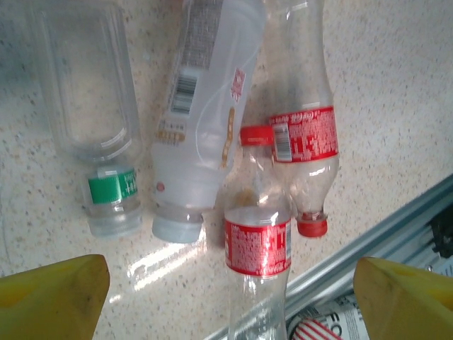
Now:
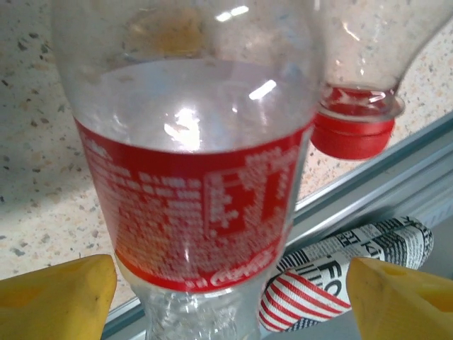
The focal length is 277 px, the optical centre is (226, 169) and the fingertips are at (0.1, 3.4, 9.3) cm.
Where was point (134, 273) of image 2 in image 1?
[239, 271]
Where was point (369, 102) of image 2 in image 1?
[314, 215]
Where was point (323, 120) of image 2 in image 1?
[300, 223]
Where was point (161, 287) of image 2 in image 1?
[248, 275]
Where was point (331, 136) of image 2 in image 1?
[304, 228]
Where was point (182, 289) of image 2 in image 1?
[255, 274]
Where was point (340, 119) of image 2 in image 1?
[306, 222]
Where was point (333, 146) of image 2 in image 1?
[305, 231]
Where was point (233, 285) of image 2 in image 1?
[271, 275]
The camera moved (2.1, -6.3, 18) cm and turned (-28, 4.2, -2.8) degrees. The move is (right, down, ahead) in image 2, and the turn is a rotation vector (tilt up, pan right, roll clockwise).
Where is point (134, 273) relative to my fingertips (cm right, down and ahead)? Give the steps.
Same point in image 1: (239, 271)
Lens distortion: small
Without the rotation = (239, 271) rotated by (28, -4.2, 2.8) degrees = (217, 131)
Parallax in y = 131 - 273 = -142 px
Pixels from centre = 131 - 169 = -38 px
Depth = (focal length · move down - pixels from centre · move ahead) / parallax = (277 · (-6.3) - (-38) · 18) / (-142) = (-1745.1 - (-684)) / (-142) = -1061.1 / (-142) = 7.5 cm
Right of the camera = (x - centre x) · depth / focal length = (134 - 226) · 7.5 / 277 = -2.5 cm
Down from the camera = (y - centre y) · depth / focal length = (273 - 169) · 7.5 / 277 = 2.8 cm
From the fingertips = (right, down, depth) - fingertips = (-2.5, 2.8, 7.5) - (0.1, 3.4, 9.3) = (-2.6, -0.6, -1.8) cm
If I closed now, would that point be between the fingertips? maybe
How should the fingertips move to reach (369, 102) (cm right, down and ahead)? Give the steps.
Same point in image 1: (314, 215)
Lens distortion: small
Without the rotation = (314, 215) rotated by (28, -4.2, 2.8) degrees = (296, 80)
Parallax in x = 296 - 369 = -73 px
Pixels from centre = 296 - 226 = 70 px
Depth = (focal length · move right - pixels from centre · move ahead) / parallax = (277 · 2.1 - 70 · 18) / (-73) = (581.7 - 1260) / (-73) = -678.3 / (-73) = 9.3 cm
Right of the camera = (x - centre x) · depth / focal length = (369 - 226) · 9.3 / 277 = 4.8 cm
Down from the camera = (y - centre y) · depth / focal length = (102 - 169) · 9.3 / 277 = -2.2 cm
From the fingertips = (right, down, depth) - fingertips = (4.8, -2.2, 9.3) - (0.1, 3.4, 9.3) = (4.7, -5.6, 0.0) cm
If I closed now, would that point be between the fingertips? no
